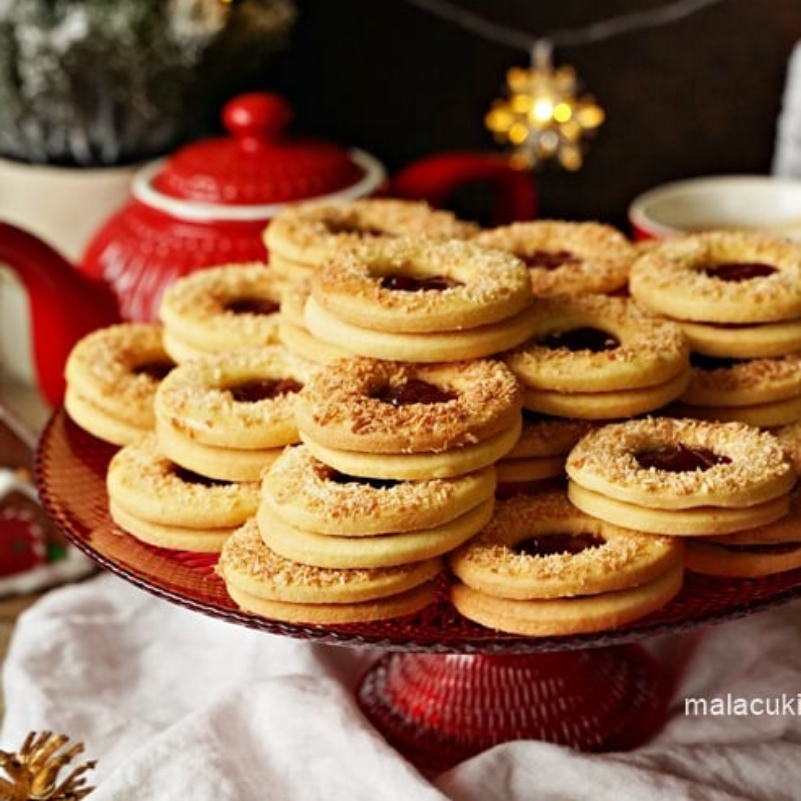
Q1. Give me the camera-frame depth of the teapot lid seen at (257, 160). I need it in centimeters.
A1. Roughly 92.3cm.

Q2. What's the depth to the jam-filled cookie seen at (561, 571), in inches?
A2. Estimated at 27.3in.

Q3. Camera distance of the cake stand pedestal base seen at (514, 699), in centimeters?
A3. 80.1cm.

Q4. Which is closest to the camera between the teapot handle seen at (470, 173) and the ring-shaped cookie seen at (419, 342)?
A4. It's the ring-shaped cookie.

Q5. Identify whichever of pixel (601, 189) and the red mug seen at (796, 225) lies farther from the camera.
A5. Pixel (601, 189) is deeper.

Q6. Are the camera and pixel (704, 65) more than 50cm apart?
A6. Yes.

